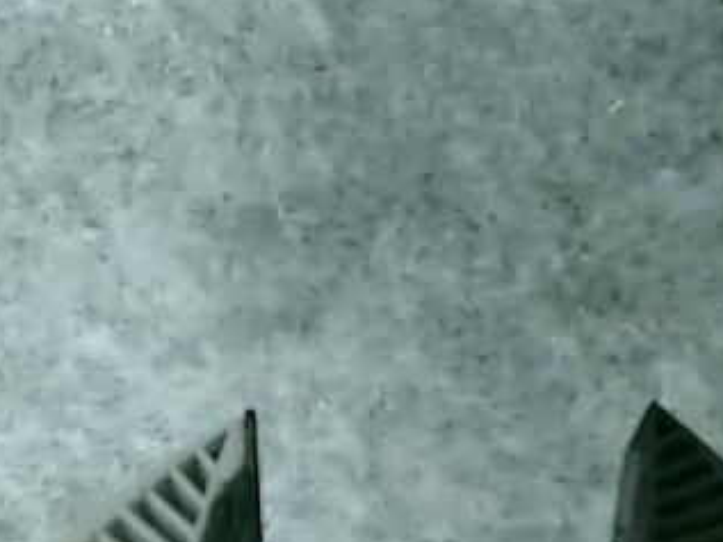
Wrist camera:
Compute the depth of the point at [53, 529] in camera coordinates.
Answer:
15.5 cm
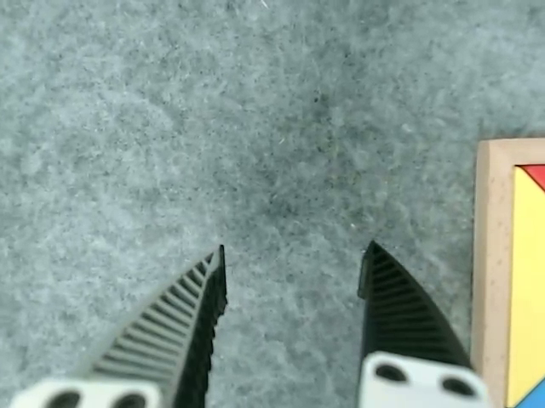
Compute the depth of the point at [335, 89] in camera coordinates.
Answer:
14.9 cm
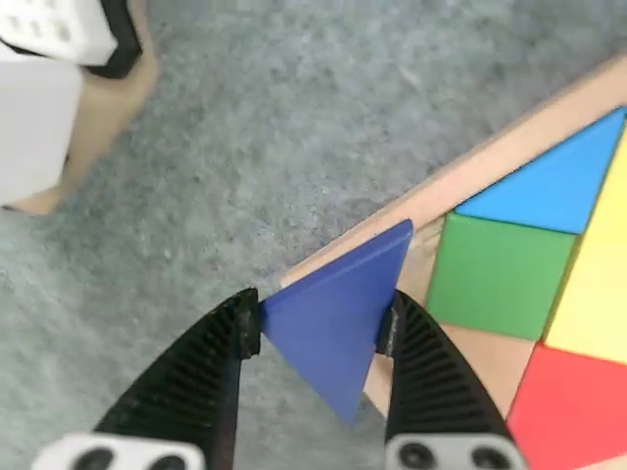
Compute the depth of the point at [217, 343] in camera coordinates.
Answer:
10.4 cm
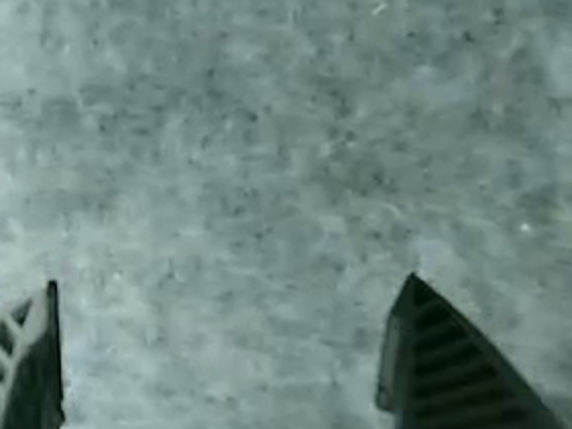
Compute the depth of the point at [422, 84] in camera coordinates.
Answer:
15.1 cm
